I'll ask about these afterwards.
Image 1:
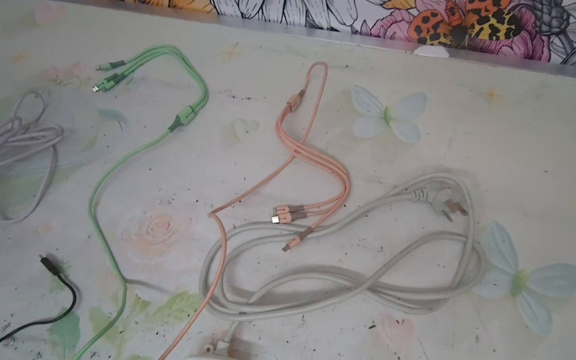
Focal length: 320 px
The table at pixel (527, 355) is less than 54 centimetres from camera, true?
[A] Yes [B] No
A
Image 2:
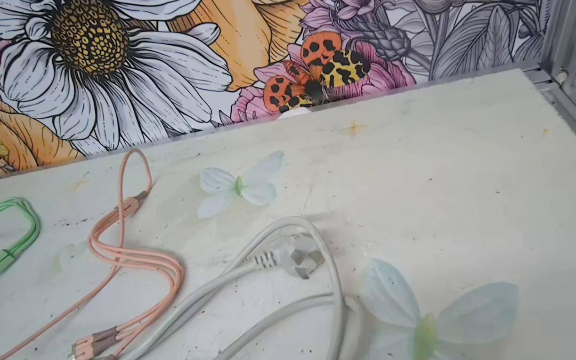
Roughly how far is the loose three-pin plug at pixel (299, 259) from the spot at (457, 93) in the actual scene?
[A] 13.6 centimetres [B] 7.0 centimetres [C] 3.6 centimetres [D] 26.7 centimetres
D
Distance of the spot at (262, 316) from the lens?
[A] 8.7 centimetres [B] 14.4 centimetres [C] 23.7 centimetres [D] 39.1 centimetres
C
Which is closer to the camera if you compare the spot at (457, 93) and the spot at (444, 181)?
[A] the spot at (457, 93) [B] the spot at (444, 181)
B
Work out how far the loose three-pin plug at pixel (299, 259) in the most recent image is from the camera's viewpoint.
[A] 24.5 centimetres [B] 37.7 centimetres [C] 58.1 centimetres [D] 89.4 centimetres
A
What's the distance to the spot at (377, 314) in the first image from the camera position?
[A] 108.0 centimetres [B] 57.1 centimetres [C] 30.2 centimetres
C
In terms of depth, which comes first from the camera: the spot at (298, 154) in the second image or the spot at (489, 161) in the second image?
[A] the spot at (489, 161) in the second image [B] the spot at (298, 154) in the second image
A
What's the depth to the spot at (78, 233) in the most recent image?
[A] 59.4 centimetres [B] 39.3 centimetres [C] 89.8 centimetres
B
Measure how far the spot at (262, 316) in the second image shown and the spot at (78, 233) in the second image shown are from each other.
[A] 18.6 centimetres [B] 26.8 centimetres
B
